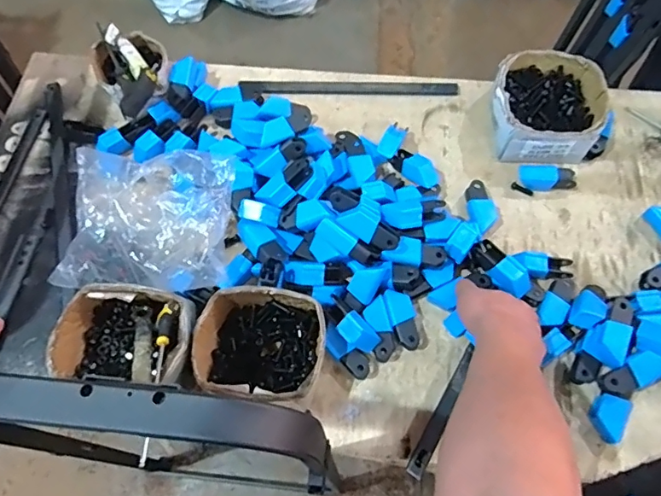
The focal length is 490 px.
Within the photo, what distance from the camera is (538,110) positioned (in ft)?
2.642

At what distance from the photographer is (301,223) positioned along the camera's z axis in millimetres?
679

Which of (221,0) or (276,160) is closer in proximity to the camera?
(276,160)

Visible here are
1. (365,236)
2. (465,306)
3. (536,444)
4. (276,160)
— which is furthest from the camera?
(276,160)

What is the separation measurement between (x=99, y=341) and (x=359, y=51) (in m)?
1.747

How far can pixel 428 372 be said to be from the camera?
0.657 meters

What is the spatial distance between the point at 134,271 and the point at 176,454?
0.862 m

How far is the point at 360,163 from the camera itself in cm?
73.3

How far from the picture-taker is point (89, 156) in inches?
28.36

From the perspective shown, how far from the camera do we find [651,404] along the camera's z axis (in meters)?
0.650

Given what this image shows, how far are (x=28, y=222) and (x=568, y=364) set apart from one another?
32.71 inches

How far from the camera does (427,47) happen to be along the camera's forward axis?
6.946 ft

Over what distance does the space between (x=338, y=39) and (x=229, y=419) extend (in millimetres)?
2026

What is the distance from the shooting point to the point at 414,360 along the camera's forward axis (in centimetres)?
66.0

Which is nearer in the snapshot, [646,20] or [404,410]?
[404,410]

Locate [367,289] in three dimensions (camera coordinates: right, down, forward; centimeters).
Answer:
(4.9, 5.6, 65.2)

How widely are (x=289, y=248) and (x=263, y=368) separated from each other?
0.571 ft

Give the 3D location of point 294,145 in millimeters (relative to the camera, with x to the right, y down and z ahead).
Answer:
(-53, -152, 720)

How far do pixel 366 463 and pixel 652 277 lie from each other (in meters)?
0.940

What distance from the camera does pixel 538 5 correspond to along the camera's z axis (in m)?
2.309

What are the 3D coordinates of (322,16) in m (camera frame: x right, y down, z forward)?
(-0.034, -1.033, 2.173)

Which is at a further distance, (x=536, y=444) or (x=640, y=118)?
(x=640, y=118)

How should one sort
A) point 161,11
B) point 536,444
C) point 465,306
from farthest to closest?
point 161,11, point 465,306, point 536,444
